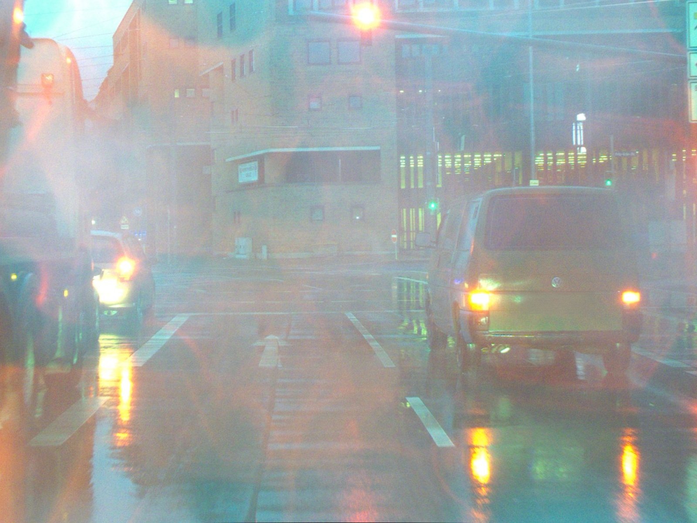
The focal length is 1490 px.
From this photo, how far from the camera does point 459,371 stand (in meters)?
14.5

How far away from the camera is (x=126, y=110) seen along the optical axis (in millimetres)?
9197

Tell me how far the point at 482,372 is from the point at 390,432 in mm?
1058

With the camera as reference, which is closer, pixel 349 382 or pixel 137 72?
pixel 137 72

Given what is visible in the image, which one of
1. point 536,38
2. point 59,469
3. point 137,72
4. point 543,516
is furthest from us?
point 536,38

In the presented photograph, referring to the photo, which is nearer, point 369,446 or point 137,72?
point 137,72

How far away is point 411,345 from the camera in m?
14.6

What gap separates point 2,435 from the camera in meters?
8.36

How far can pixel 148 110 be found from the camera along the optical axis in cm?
922

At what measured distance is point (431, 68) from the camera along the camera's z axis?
36297 millimetres

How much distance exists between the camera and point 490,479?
47.7 feet

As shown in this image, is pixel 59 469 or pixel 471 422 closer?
pixel 59 469

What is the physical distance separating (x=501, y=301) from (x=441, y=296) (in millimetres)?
592

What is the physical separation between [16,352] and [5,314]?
1.19ft

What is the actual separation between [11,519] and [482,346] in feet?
23.5

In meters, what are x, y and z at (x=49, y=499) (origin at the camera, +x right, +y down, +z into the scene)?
(-1.72, 1.36, 8.55)

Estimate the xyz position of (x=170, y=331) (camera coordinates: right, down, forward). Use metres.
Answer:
(-2.69, 1.05, 22.52)

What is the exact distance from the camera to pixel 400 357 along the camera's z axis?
1445 cm

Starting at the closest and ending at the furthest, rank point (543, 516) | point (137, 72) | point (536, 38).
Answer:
point (137, 72) < point (543, 516) < point (536, 38)

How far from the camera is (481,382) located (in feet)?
47.6

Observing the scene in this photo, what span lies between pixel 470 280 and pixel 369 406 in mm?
1558

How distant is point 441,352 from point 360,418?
3.31 feet

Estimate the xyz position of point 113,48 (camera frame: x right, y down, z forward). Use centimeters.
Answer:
(-145, -131, 922)
